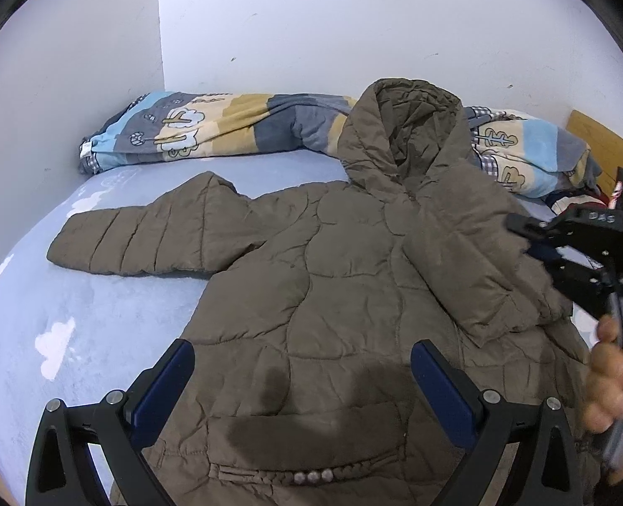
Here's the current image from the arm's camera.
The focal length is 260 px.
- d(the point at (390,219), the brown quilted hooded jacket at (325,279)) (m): 0.158
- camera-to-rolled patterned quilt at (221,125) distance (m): 0.539
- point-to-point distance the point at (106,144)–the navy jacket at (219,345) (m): Not in view.
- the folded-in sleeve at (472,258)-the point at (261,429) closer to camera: point at (261,429)
